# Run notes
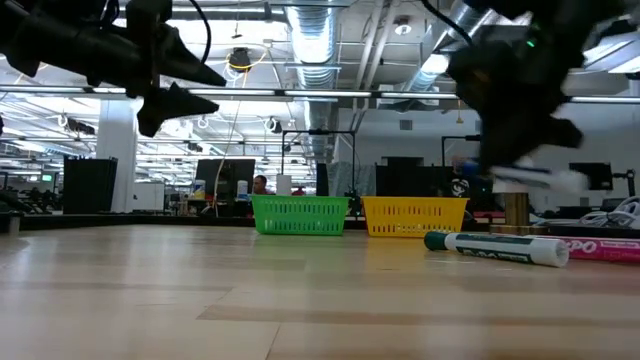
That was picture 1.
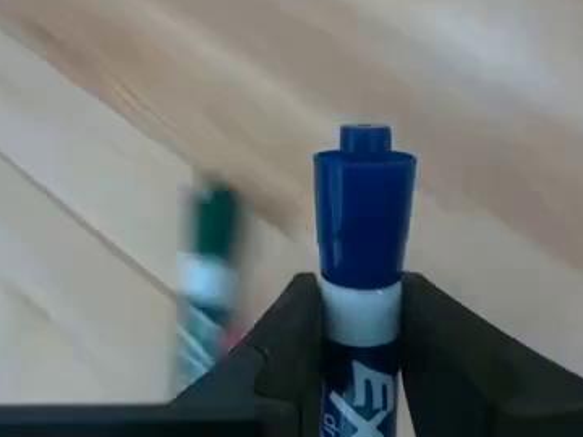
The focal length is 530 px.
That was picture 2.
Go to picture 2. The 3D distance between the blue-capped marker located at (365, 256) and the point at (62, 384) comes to 0.180 meters.
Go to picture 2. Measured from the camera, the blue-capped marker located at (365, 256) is 0.088 meters away.
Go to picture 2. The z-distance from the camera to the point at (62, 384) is 0.220 meters.
